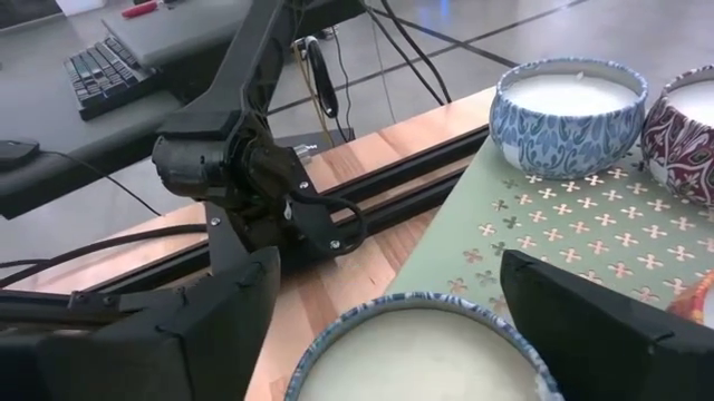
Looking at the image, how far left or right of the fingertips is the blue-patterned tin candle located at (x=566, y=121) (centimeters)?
Right 7.0 centimeters.
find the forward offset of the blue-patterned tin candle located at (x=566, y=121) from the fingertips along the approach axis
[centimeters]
Around 4.6 centimeters.
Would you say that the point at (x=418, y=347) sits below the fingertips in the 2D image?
Yes.
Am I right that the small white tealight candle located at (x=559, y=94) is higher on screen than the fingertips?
Yes.
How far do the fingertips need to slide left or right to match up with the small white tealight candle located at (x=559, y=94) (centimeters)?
Right 8.0 centimeters.
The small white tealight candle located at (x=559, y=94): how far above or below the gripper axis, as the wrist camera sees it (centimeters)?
Up 4.4 centimeters.
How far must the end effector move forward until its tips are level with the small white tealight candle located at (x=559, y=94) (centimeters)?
Around 7.3 centimeters.
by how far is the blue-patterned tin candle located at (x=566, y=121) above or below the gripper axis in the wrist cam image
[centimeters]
Up 3.6 centimeters.
